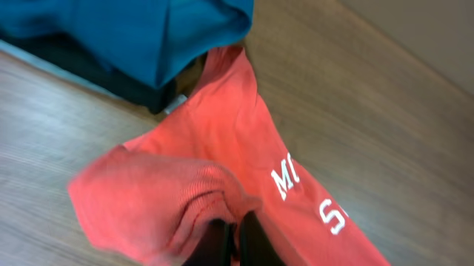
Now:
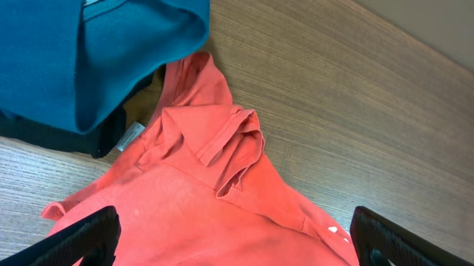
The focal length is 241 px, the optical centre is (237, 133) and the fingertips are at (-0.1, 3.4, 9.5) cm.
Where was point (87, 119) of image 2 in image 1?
[159, 78]
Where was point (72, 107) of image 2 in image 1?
[155, 65]
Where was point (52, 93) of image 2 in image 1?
[144, 51]
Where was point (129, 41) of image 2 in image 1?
[194, 27]
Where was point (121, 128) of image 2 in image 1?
[172, 94]
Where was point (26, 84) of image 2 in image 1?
[128, 44]
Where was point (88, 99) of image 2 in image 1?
[163, 63]
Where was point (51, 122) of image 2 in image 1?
[139, 74]
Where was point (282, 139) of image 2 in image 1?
[293, 123]
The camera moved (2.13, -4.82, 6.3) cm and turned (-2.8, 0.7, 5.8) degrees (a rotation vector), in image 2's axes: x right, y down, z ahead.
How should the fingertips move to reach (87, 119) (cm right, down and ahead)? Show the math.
In image 1: (159, 78)
Lens distortion: small
With the camera's turn undone = (159, 78) rotated by (2.8, -0.7, -5.8) degrees = (149, 74)
Shift in x = 149 - 87 = 62 px
Pixels from centre = 149 - 237 = -88 px
Depth = (focal length * move right - pixels from centre * move ahead) / shift = (241 * 2.13 - (-88) * 6.3) / 62 = (513.33 - (-554.4)) / 62 = 1067.73 / 62 = 17.2 cm
Right of the camera = (x - centre x) * depth / focal length = (87 - 237) * 17.2 / 241 = -10.7 cm
Down from the camera = (y - centre y) * depth / focal length = (119 - 133) * 17.2 / 241 = -1.0 cm
Offset = (right, down, depth) - fingertips = (-10.7, -1.0, 17.2) - (-0.1, 3.4, 9.5) = (-10.6, -4.4, 7.7) cm
Between the fingers? no
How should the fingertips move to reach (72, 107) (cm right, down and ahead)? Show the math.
In image 1: (155, 65)
Lens distortion: small
With the camera's turn undone = (155, 65) rotated by (2.8, -0.7, -5.8) degrees = (143, 61)
Shift in x = 143 - 72 = 71 px
Pixels from centre = 143 - 237 = -94 px
Depth = (focal length * move right - pixels from centre * move ahead) / shift = (241 * 2.13 - (-94) * 6.3) / 71 = (513.33 - (-592.2)) / 71 = 1105.53 / 71 = 15.6 cm
Right of the camera = (x - centre x) * depth / focal length = (72 - 237) * 15.6 / 241 = -10.7 cm
Down from the camera = (y - centre y) * depth / focal length = (107 - 133) * 15.6 / 241 = -1.7 cm
Offset = (right, down, depth) - fingertips = (-10.7, -1.7, 15.6) - (-0.1, 3.4, 9.5) = (-10.6, -5.1, 6.1) cm
Between the fingers? no
